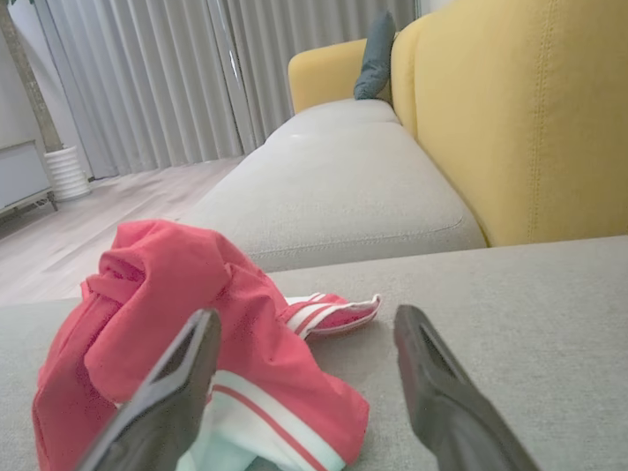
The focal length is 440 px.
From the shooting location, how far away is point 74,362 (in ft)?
0.585

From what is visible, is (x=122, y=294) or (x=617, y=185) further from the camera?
(x=617, y=185)

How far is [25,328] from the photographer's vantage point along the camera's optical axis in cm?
44.5

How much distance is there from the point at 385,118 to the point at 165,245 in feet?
5.460

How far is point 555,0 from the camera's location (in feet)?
1.619

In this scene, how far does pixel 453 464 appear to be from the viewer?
71 mm

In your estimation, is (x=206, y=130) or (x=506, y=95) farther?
(x=206, y=130)

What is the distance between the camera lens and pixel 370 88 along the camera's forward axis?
2402 mm

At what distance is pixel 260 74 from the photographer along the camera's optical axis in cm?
376.8

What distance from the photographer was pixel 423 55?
1.307m

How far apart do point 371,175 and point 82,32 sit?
3.857 metres

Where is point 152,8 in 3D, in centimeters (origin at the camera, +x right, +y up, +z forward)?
(-129.9, 181.1, 363.6)

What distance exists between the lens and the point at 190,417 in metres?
0.081

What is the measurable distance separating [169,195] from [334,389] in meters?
2.859

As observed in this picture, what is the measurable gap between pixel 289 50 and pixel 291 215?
3316 mm

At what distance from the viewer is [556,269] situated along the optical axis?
0.372 metres

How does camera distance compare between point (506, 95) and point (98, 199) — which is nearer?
point (506, 95)

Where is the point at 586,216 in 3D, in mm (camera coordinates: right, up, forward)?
(332, 22, 540)

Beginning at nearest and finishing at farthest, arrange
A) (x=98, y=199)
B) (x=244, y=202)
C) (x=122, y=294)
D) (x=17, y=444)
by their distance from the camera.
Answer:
(x=122, y=294) → (x=17, y=444) → (x=244, y=202) → (x=98, y=199)

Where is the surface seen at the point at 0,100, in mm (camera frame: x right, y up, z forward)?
(-2233, 959, 3105)

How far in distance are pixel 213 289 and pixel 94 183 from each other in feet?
13.976

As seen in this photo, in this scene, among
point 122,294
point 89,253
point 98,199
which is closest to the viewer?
point 122,294

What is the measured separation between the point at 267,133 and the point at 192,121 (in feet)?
2.197
